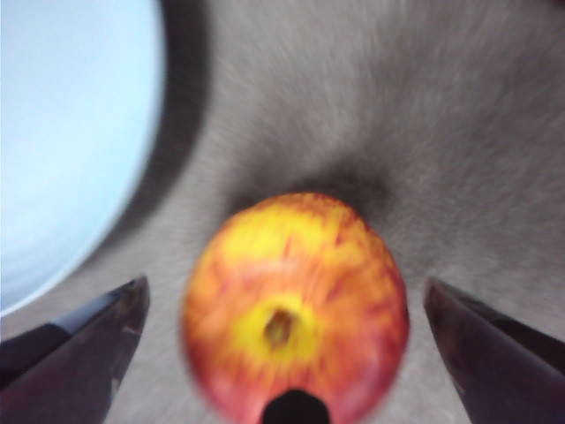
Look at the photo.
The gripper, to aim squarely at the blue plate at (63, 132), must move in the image up.
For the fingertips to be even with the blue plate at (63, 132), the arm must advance 5.5 cm.
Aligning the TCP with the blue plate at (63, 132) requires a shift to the left.
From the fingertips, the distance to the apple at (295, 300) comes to 2.8 cm.
